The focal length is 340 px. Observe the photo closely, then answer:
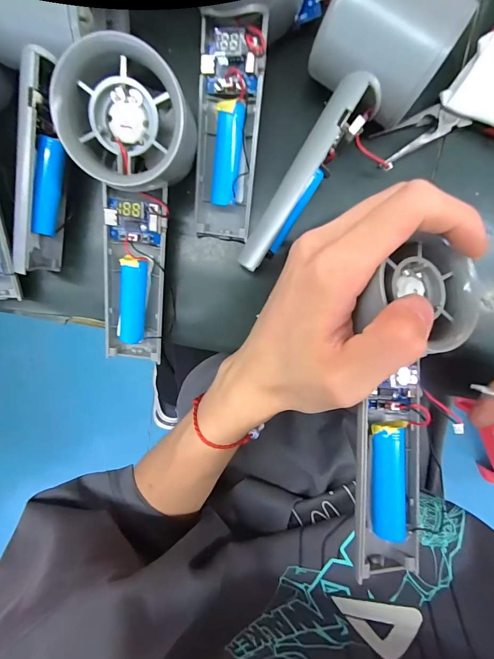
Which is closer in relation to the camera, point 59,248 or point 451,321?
point 451,321

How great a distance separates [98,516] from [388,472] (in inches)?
7.12

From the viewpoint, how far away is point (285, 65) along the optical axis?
0.20m

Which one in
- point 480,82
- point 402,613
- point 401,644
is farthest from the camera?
point 402,613

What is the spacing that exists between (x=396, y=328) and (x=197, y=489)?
185mm

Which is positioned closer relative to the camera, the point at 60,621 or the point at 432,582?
the point at 60,621

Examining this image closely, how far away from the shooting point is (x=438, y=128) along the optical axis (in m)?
0.20

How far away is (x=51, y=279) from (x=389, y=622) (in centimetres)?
32.2

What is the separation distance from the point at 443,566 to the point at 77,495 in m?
0.28

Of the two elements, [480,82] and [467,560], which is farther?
[467,560]

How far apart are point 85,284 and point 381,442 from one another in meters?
0.20

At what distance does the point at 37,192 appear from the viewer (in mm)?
177

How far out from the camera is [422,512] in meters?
0.27

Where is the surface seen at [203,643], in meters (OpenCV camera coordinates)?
(-0.025, 0.182, 0.194)

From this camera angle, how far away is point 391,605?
9.48 inches

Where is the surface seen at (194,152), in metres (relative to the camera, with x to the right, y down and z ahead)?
(-0.030, -0.099, 0.188)

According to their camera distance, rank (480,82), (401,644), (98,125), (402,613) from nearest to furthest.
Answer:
1. (98,125)
2. (480,82)
3. (401,644)
4. (402,613)

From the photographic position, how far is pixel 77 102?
0.494 ft

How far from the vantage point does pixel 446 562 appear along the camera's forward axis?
0.25 metres

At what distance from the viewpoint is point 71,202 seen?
0.20 m

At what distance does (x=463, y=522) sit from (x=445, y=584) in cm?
4.6

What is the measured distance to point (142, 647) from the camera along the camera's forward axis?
0.16 m

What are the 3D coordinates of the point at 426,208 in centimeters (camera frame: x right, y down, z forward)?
(6.8, -4.6, 12.7)
